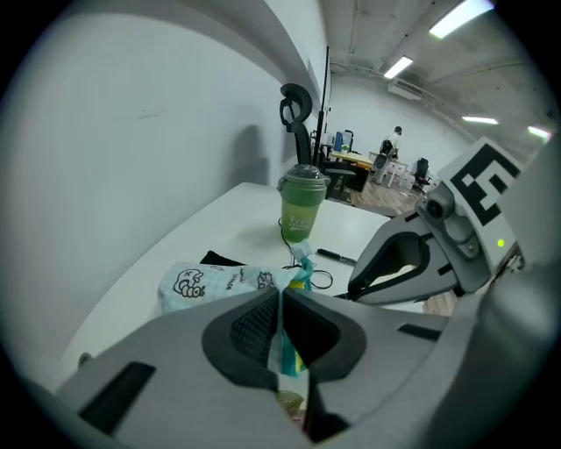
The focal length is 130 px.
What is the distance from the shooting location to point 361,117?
3.125 metres

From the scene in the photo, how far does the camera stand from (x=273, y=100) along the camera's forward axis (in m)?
0.706

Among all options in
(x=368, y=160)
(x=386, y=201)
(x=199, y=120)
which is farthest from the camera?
(x=386, y=201)

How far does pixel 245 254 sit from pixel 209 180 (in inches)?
14.53

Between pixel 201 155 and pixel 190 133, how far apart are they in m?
0.084

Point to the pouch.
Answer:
(220, 282)

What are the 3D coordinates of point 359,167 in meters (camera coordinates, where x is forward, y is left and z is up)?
(2.226, -1.516, 1.067)

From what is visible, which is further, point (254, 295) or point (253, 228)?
point (253, 228)

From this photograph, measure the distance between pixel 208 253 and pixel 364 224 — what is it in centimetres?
41.7

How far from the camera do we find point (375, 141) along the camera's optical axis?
3343 mm

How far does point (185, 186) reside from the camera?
14.53 inches

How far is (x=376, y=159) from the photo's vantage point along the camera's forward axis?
295.0cm

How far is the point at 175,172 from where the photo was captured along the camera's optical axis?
321mm

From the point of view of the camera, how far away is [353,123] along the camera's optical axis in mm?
3299

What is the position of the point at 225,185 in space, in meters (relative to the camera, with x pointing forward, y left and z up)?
(0.563, 0.250, 0.167)

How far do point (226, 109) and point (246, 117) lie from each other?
15.3 cm

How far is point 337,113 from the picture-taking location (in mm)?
3304

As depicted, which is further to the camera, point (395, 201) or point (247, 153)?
point (395, 201)
